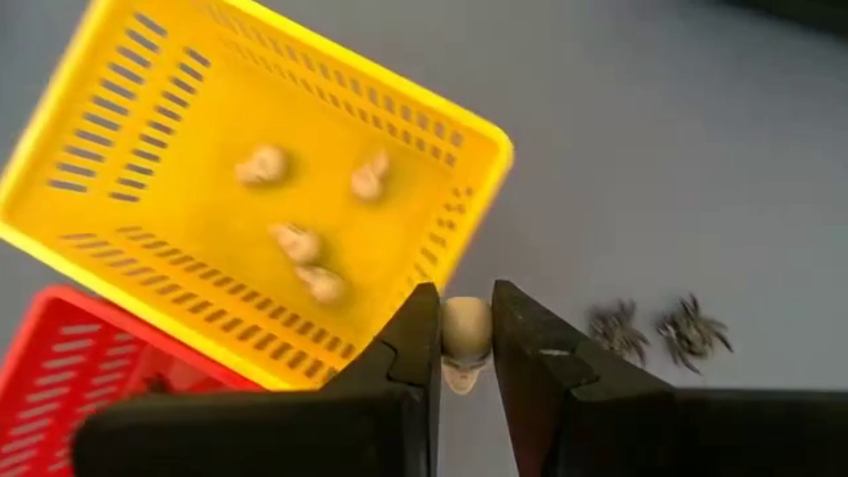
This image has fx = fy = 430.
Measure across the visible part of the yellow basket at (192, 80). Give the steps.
Real size ≈ 11.4 cm
Opposite edges: (171, 334), (325, 38)
Size in pixels = √((325 − 171)² + (334 − 38)²) = 334 px
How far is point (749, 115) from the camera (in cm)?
19.7
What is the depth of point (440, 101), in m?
0.144
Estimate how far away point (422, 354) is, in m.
0.070
